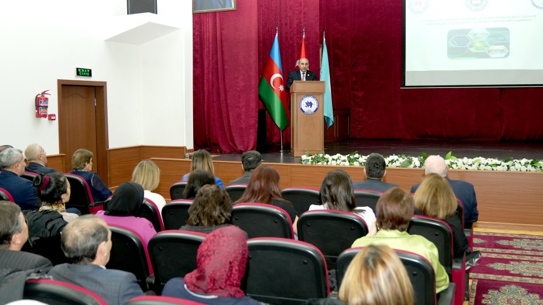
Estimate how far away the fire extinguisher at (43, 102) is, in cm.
665.6
